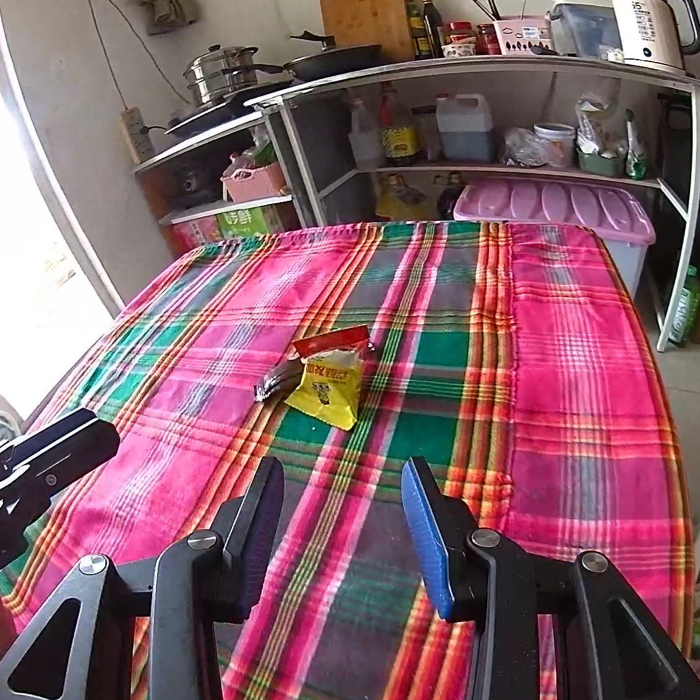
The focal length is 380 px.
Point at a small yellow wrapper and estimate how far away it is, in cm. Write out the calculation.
Location: (330, 387)
Endpoints: (320, 419), (332, 332)
Size in pixels = √((332 − 320)² + (419 − 332)²) = 88 px
Real size ≈ 5.7 cm
Distance = focal length × real size / size in pixels = 380 × 5.7 / 88 = 24.6 cm
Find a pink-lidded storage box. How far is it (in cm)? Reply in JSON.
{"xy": [614, 214], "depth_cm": 69.9}
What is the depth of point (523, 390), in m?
0.210
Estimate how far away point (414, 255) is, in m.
0.358
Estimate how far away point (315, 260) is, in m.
0.408
